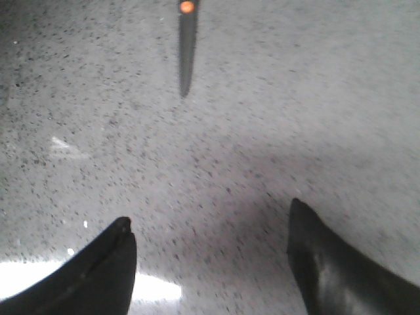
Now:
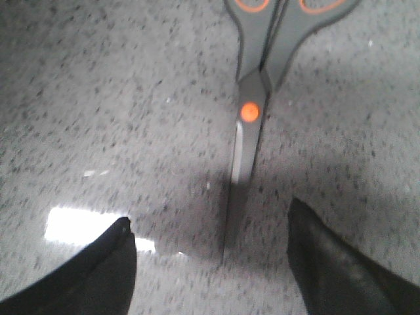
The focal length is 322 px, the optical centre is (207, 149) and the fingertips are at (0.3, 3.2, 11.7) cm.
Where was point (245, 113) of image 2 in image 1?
[183, 7]
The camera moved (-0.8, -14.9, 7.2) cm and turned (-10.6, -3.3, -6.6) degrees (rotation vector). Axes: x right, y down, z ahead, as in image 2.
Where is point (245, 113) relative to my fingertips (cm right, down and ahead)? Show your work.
Same point in image 1: (183, 7)
Lens distortion: small
With the camera's turn undone = (183, 7) rotated by (10.6, 3.3, 6.6) degrees = (222, -72)
Shift in y = -72 - 113 = -185 px
Pixels from centre = -72 - 149 = -221 px
Depth = (focal length · move down - pixels from centre · move ahead) / shift = (322 · (-14.9) - (-221) · 7.2) / (-185) = (-4797.8 - (-1591.2)) / (-185) = -3206.6 / (-185) = 17.3 cm
Right of the camera = (x - centre x) · depth / focal length = (245 - 207) · 17.3 / 322 = 2.0 cm
Down from the camera = (y - centre y) · depth / focal length = (113 - 149) · 17.3 / 322 = -1.9 cm
From the fingertips = (right, down, depth) - fingertips = (2.0, -1.9, 17.3) - (0.3, 3.2, 11.7) = (1.7, -5.1, 5.6) cm
If I closed now, would that point be between the fingertips? no
